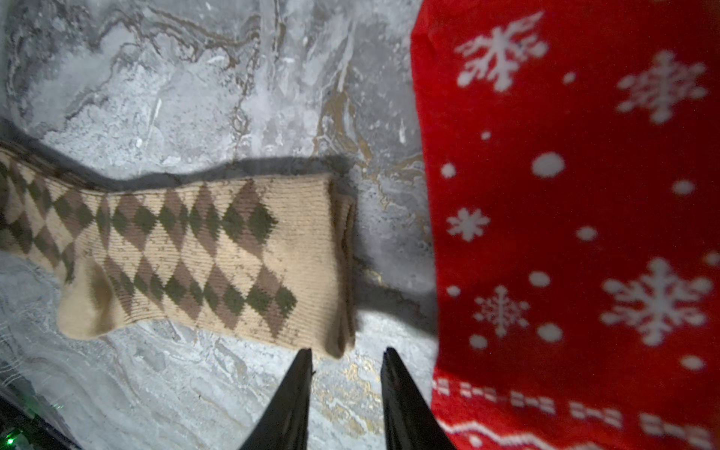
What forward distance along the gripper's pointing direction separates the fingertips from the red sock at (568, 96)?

1.7 centimetres.

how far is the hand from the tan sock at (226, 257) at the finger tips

7.9 centimetres.

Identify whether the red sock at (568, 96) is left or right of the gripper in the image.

Right.

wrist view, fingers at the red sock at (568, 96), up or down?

Up.

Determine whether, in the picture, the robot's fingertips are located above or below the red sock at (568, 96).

Below.

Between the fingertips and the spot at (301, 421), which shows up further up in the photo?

The fingertips.

